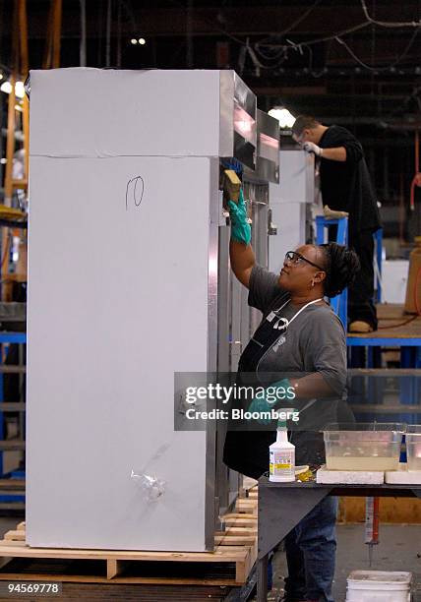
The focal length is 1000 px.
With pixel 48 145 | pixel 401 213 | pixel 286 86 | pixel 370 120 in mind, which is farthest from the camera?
pixel 401 213

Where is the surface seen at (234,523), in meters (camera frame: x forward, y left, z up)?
(5.80, -0.14, -1.29)

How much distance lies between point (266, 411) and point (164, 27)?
8313mm

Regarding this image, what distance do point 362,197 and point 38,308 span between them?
389 centimetres

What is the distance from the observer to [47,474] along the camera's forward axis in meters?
5.21

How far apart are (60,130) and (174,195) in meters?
0.68

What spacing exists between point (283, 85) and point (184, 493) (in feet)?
33.4

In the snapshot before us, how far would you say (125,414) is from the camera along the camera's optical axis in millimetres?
5152

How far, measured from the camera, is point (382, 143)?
20750 mm

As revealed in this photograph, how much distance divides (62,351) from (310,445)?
1.37m

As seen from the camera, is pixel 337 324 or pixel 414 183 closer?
pixel 337 324

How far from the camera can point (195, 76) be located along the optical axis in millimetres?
5082

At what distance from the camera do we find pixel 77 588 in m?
5.07

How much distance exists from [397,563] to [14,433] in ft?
26.9

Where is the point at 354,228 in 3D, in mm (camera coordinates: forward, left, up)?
(8297, -1197, 600)

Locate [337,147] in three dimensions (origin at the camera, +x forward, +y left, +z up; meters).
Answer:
(8.31, -1.06, 1.28)

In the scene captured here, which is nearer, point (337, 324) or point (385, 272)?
point (337, 324)

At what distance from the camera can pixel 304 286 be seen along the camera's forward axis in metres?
5.16

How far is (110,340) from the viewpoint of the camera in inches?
204

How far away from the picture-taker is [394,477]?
4.27 meters

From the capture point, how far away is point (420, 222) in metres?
25.7

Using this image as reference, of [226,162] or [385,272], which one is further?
[385,272]

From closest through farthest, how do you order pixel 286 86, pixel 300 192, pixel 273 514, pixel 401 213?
pixel 273 514, pixel 300 192, pixel 286 86, pixel 401 213
